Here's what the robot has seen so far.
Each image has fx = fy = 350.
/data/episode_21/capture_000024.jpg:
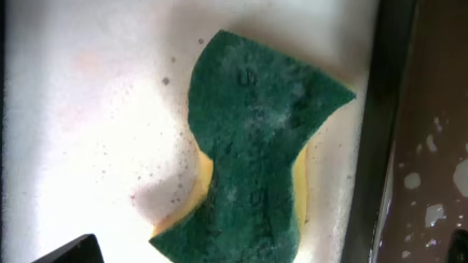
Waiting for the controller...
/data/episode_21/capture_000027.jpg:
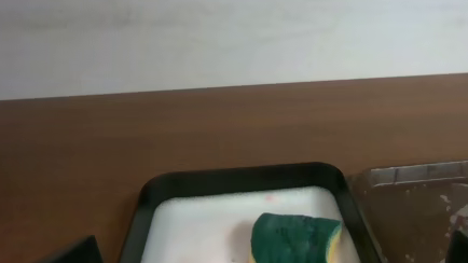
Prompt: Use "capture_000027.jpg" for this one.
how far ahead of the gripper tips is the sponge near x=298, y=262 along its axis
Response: Something like 4.6 inches.

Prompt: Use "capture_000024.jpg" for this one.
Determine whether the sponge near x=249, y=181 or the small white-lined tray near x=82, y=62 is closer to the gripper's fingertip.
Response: The sponge is nearest.

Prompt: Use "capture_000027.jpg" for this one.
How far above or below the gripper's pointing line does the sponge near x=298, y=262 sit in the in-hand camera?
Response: 5.1 inches down in the tool frame.

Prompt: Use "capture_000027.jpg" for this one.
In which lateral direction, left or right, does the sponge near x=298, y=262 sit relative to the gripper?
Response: For the sponge near x=298, y=262, it's right.

